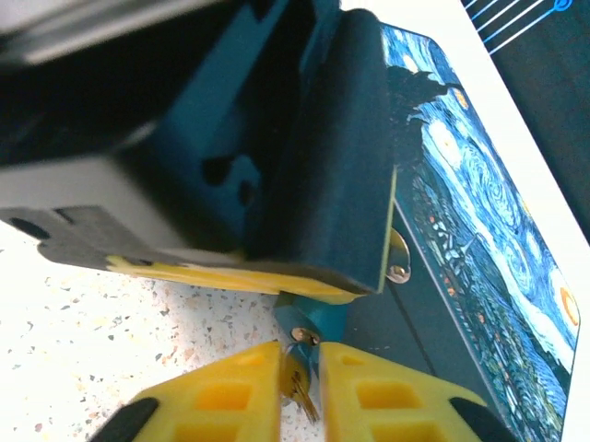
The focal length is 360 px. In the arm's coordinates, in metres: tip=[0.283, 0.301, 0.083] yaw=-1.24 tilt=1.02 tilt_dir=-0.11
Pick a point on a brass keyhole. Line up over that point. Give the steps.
Brass keyhole: at (302, 336)
Where the gripper would land: (292, 359)
Gap right in the picture ≈ 0.003 m
Gap up in the picture ≈ 0.005 m
Picture right, in the arm's axes = (cos(yaw), sin(yaw)) = (cos(-1.24), sin(-1.24)) = (0.325, -0.946)
Picture up, in the arm's axes = (-sin(yaw), cos(yaw)) = (0.946, 0.325)
Move = gap right × picture right + gap up × picture up = 0.003 × (0.325, -0.946) + 0.005 × (0.946, 0.325) = (0.006, -0.001) m
Target = tip + move = (0.283, 0.301) + (0.006, -0.001) = (0.289, 0.300) m
Length of the move = √(0.006² + (-0.001)²) = 0.006 m
Lined up before the move (within 0.02 m)? 0.006 < 0.02, so yes
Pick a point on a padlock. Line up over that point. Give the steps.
Padlock: at (324, 317)
Where the gripper would land: (292, 359)
Gap right in the picture ≈ 0.005 m
Gap up in the picture ≈ 0.010 m
Picture right, in the arm's axes = (cos(yaw), sin(yaw)) = (cos(-1.24), sin(-1.24)) = (0.325, -0.946)
Picture up, in the arm's axes = (-sin(yaw), cos(yaw)) = (0.946, 0.325)
Move = gap right × picture right + gap up × picture up = 0.005 × (0.325, -0.946) + 0.010 × (0.946, 0.325) = (0.011, -0.001) m
Target = tip + move = (0.283, 0.301) + (0.011, -0.001) = (0.294, 0.300) m
Length of the move = √(0.011² + (-0.001)²) = 0.011 m
Lined up before the move (within 0.02 m)? 0.011 < 0.02, so yes
